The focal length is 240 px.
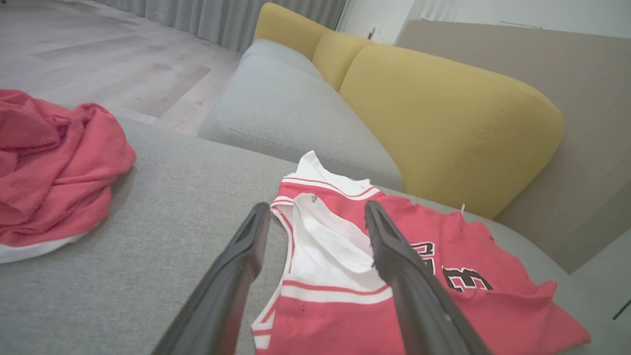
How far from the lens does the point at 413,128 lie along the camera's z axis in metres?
0.78

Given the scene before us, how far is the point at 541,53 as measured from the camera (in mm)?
755

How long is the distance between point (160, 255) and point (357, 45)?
1659 mm

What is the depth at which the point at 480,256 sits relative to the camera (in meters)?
0.36

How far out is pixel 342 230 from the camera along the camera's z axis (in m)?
0.26

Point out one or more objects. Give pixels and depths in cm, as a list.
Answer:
- crumpled red cloth (49, 167): 16.6 cm
- garment (355, 296): 20.0 cm

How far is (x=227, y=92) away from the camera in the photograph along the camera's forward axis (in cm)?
68.0

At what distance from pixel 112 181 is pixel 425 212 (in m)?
0.40

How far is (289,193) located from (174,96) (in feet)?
4.50

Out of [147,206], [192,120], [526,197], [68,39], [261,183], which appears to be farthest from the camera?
[68,39]

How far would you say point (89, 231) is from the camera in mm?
178

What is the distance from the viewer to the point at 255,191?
11.58 inches

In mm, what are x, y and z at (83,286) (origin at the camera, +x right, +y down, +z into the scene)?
(-151, 64, 149)

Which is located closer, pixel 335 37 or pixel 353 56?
pixel 353 56

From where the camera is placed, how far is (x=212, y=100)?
1.48 m

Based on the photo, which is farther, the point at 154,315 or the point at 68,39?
the point at 68,39

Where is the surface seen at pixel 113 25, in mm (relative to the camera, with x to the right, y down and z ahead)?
(-1803, -1458, 2038)

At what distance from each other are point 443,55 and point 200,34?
304.5 centimetres
